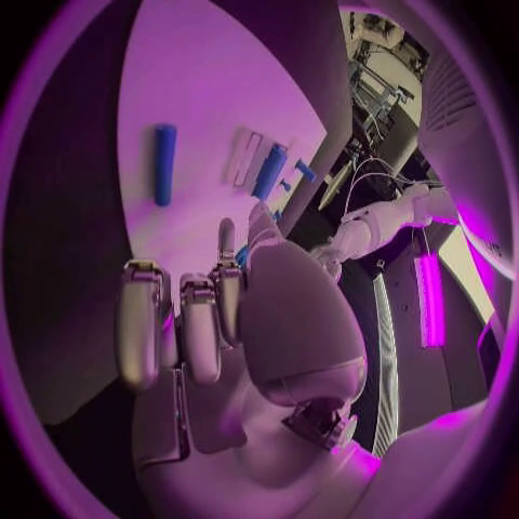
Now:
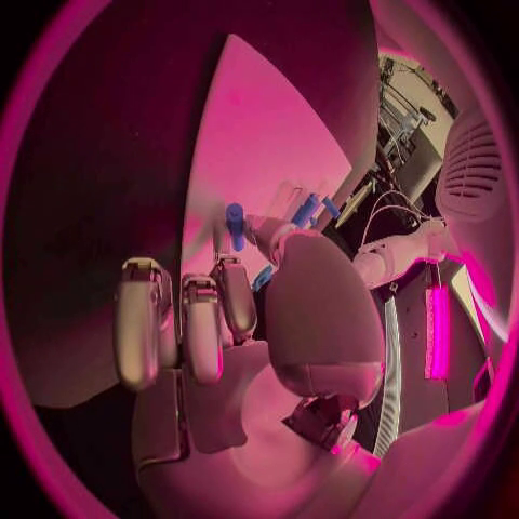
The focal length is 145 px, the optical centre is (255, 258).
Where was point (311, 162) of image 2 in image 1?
[273, 109]
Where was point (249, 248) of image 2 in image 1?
[212, 215]
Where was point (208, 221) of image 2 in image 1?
[148, 170]
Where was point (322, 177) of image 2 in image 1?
[291, 134]
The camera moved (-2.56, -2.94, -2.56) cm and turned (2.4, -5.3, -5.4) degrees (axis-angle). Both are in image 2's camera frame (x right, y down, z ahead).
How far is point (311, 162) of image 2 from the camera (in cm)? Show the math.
In image 1: (273, 109)
Lens distortion: too large to triangulate
Estimated depth: about 15.6 cm
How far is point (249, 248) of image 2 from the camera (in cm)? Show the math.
In image 1: (212, 215)
Lens distortion: too large to triangulate
Estimated depth: about 21.1 cm
